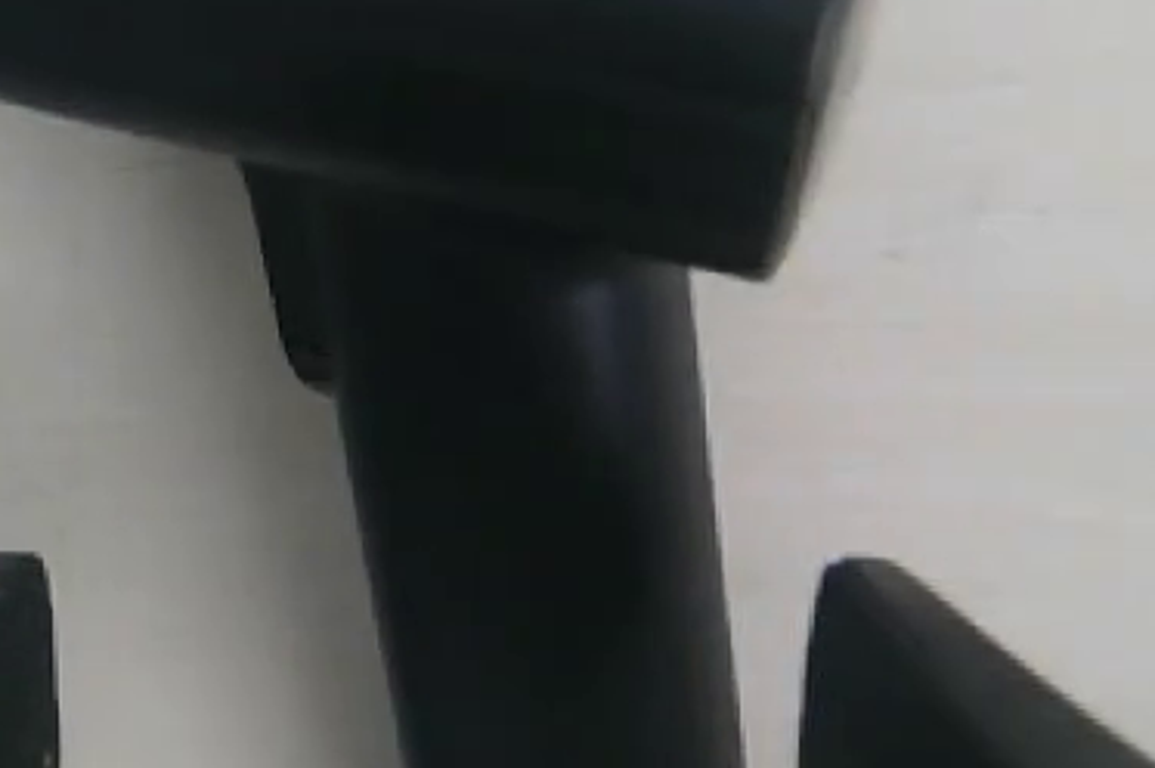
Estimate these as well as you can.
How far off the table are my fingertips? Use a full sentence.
The fingertips are 7.1 centimetres off the table.
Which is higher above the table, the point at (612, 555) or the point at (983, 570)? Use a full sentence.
Of the point at (612, 555) and the point at (983, 570), the point at (612, 555) is higher.
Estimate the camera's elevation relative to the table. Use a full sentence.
The camera is 17.6 centimetres above the table.
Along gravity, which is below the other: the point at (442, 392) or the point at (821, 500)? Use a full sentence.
Of the point at (442, 392) and the point at (821, 500), the point at (821, 500) is lower.
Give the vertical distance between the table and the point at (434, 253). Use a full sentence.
The point at (434, 253) is 4.3 centimetres above the table.
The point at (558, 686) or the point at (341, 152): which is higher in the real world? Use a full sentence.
Of the point at (558, 686) and the point at (341, 152), the point at (341, 152) is higher.
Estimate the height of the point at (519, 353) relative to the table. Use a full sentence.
The point at (519, 353) is 4.0 centimetres above the table.
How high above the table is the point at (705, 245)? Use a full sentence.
The point at (705, 245) is 5.7 centimetres above the table.
